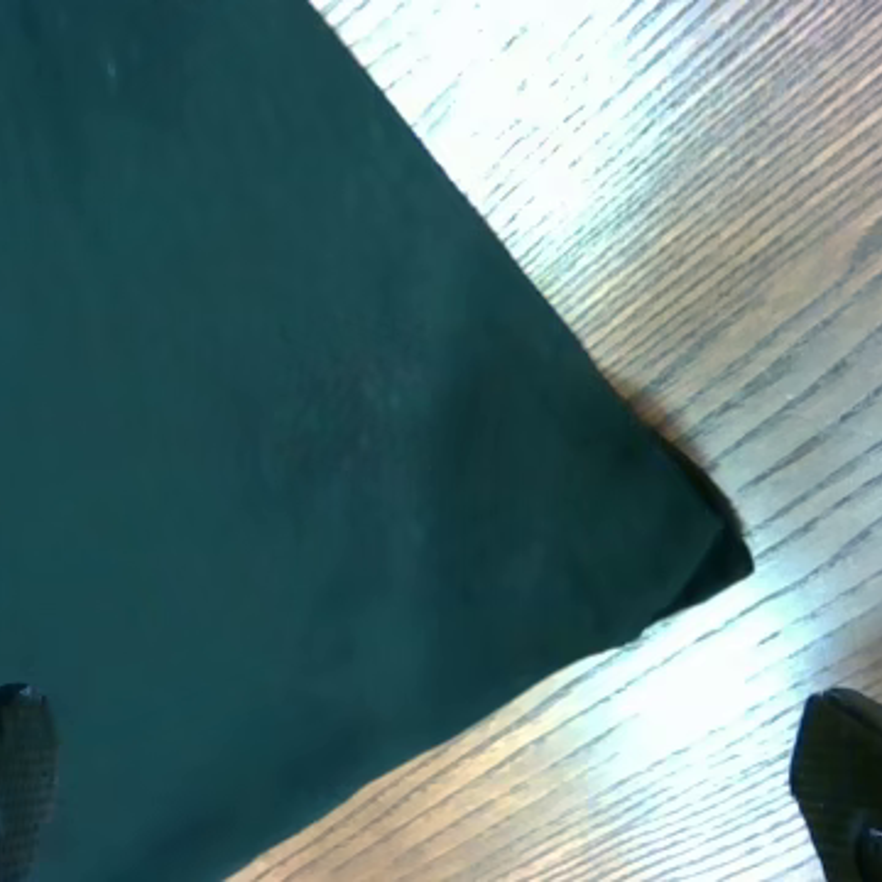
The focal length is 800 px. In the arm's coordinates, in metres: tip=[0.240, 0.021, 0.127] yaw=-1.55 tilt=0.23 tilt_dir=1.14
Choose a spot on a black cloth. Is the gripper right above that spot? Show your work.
Black cloth: at (145, 429)
Where the gripper would land: (528, 407)
Gap right in the image ~ -0.121 m
Gap up in the image ~ -0.016 m
Image right, in the arm's axes = (cos(yaw), sin(yaw)) = (cos(-1.55), sin(-1.55)) = (0.021, -1.000)
Image up, in the arm's axes = (-sin(yaw), cos(yaw)) = (1.000, 0.021)
Move = gap right * image right + gap up * image up = -0.121 * (0.021, -1.000) + (-0.016) * (1.000, 0.021) = (-0.019, 0.121) m
New position = tip + move = (0.240, 0.021) + (-0.019, 0.121) = (0.221, 0.142) m
Length of the move = sqrt((-0.019)**2 + 0.121**2) = 0.122 m
Lined up (within 0.02 m)? 0.122 >= 0.02, so no
